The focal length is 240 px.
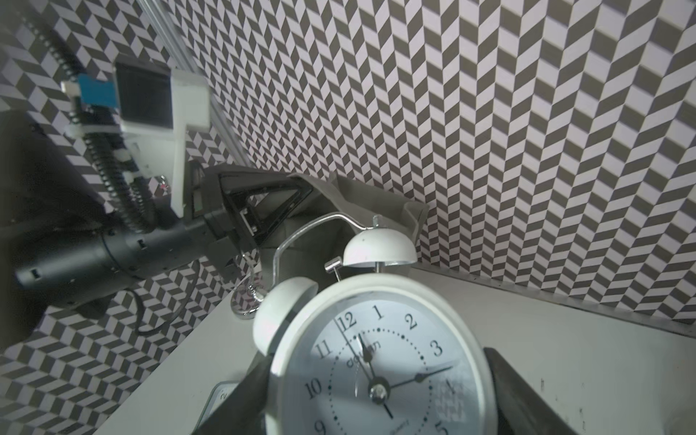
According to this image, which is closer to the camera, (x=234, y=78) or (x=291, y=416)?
(x=291, y=416)

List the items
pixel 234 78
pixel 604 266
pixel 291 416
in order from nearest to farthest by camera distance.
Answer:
pixel 291 416
pixel 604 266
pixel 234 78

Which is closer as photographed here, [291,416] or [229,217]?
[291,416]

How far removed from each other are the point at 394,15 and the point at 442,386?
41.4 cm

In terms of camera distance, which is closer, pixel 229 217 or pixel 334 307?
pixel 334 307

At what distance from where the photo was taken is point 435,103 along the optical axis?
14.88 inches

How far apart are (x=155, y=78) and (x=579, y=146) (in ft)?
1.469

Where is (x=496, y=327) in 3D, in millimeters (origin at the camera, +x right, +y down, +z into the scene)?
(286, 200, 501)

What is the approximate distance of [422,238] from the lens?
556mm

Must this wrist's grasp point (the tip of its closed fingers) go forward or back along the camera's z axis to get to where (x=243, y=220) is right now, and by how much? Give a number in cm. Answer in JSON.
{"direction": "forward", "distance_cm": 12.4}

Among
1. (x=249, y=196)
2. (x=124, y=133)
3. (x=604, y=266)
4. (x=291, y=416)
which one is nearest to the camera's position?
(x=291, y=416)

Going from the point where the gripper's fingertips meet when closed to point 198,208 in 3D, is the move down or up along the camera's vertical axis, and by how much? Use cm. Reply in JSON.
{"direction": "up", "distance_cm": 6.1}

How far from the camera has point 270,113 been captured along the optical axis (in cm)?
57.7

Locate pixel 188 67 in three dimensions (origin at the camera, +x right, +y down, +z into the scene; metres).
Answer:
(-0.416, -0.358, 0.601)

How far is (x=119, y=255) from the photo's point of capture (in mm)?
181

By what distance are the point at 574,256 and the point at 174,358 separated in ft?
2.840

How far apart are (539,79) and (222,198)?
379 mm

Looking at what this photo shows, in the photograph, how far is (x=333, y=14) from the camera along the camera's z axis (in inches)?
14.93

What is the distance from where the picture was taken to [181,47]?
57.8cm

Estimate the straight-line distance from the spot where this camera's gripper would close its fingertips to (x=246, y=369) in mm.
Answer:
559

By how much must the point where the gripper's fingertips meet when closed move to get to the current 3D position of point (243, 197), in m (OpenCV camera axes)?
(-0.104, -0.073, 0.127)

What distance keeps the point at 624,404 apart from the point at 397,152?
0.519 meters

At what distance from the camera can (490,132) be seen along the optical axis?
14.28 inches

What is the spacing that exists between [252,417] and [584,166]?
441mm

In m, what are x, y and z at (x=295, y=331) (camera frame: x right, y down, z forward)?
(-0.019, 0.032, 0.077)

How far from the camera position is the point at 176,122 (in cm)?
16.0

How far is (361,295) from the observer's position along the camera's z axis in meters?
0.080
